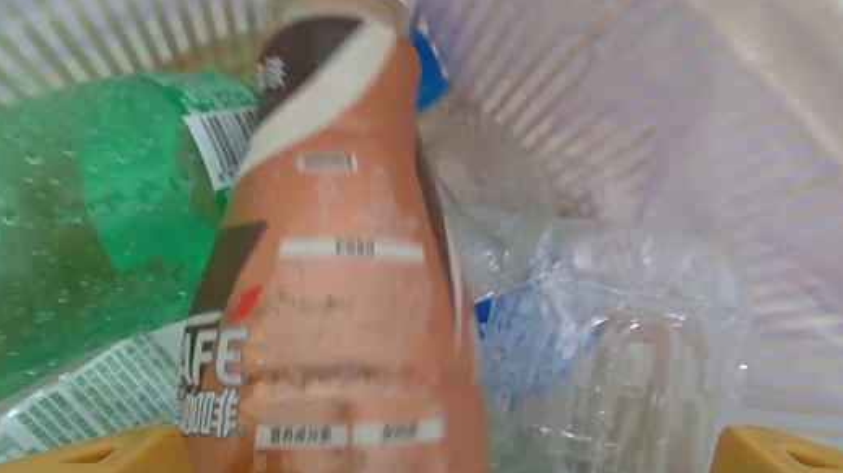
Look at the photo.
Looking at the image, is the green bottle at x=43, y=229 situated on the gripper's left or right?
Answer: Left
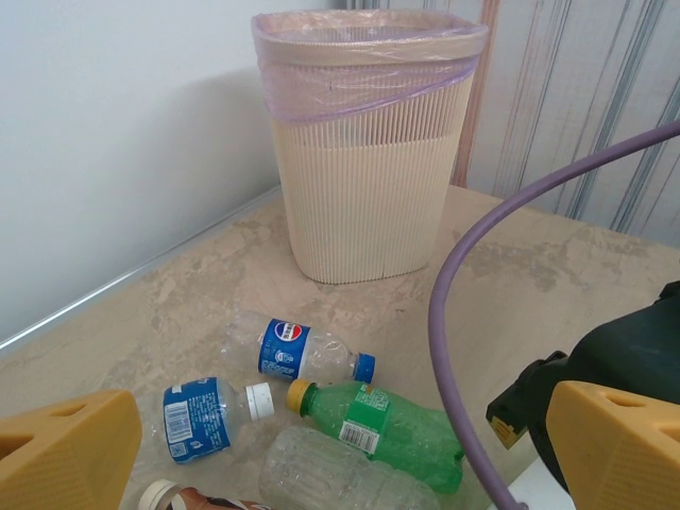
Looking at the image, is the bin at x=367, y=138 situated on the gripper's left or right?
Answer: Right
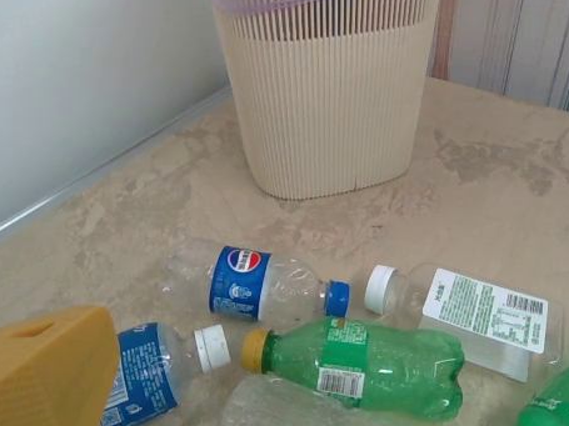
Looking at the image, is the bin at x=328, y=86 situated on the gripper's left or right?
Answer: Left
